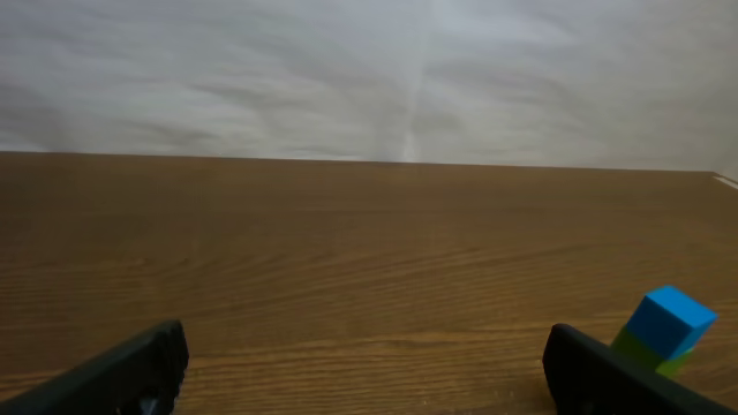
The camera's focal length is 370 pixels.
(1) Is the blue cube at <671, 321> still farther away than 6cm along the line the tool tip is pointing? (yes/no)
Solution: yes
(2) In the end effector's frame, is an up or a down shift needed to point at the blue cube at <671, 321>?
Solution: down
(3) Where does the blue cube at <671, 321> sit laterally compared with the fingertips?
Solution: right: 18.7cm
